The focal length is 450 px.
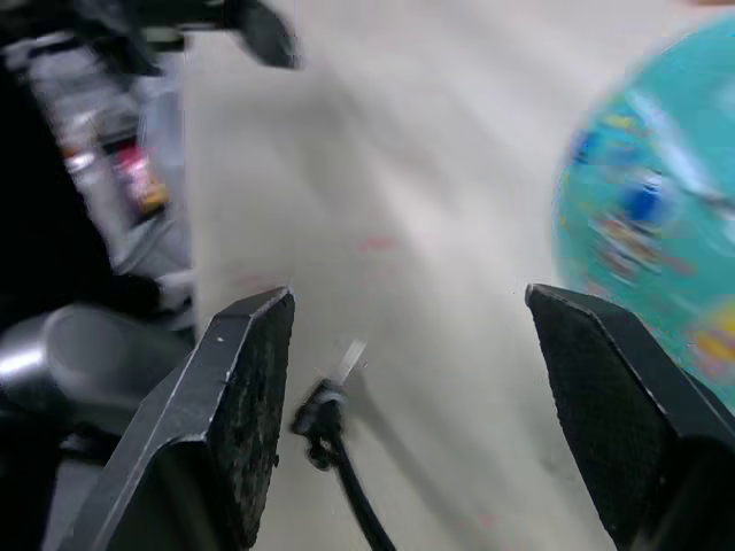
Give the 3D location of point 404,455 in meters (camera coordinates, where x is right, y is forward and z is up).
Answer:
(0.017, 0.210, -0.086)

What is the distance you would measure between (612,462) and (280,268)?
23.3cm

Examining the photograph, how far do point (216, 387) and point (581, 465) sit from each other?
6.4cm

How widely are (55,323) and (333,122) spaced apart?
26.5cm

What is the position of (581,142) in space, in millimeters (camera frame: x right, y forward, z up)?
(89, 188, 54)

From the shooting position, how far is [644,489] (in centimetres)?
6.2

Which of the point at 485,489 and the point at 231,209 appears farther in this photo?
the point at 231,209

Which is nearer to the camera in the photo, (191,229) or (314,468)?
(314,468)

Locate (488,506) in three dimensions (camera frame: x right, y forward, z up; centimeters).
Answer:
(5.3, 19.6, -10.4)

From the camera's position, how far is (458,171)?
0.321 metres

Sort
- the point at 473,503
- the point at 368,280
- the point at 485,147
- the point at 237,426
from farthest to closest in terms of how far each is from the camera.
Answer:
the point at 485,147
the point at 368,280
the point at 473,503
the point at 237,426

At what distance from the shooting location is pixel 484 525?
0.192 m

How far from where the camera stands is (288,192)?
318 millimetres

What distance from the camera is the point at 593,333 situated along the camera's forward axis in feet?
0.241

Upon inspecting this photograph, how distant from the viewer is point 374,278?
27.1 cm

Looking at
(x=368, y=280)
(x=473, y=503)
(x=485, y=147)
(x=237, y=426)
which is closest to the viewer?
(x=237, y=426)

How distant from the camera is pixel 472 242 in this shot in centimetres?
28.2

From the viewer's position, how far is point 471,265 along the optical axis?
272 millimetres

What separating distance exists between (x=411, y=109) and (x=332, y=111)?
0.213ft

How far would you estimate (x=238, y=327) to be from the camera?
0.071 m

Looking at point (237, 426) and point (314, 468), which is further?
point (314, 468)

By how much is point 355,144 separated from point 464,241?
0.400 ft
